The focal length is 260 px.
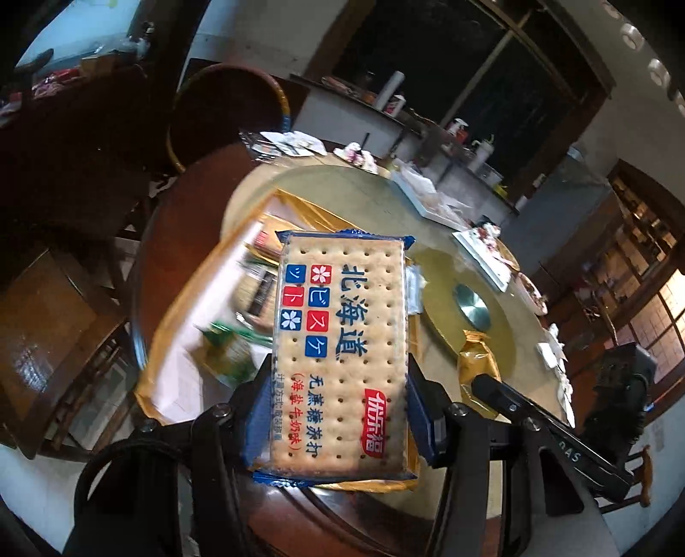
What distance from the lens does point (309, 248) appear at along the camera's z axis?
0.11 m

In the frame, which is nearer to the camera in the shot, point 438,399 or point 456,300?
point 438,399

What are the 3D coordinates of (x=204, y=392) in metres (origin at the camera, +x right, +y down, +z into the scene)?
(-0.107, 0.081, 0.179)

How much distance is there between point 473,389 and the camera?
173 mm

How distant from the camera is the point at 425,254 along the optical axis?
54.7cm

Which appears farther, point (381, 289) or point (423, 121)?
point (423, 121)

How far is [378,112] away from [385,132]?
0.14 meters

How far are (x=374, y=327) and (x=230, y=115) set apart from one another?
164.9 centimetres

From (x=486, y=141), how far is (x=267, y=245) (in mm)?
1861

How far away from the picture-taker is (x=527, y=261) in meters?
1.51

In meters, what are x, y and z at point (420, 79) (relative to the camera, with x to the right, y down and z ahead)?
(0.492, -1.278, 1.175)

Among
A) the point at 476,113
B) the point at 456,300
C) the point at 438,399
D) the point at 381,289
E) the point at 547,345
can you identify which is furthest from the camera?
the point at 476,113

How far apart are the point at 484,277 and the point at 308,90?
1.34 metres

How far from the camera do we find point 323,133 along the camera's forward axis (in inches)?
55.07

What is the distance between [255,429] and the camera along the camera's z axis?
72mm

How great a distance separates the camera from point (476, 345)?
181 millimetres

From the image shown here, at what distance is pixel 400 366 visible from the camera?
0.10m

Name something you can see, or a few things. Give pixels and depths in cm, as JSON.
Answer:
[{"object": "green-topped bag", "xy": [227, 343], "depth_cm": 18.2}, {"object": "blue-edged cracker pack", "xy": [341, 343], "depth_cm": 10.2}]
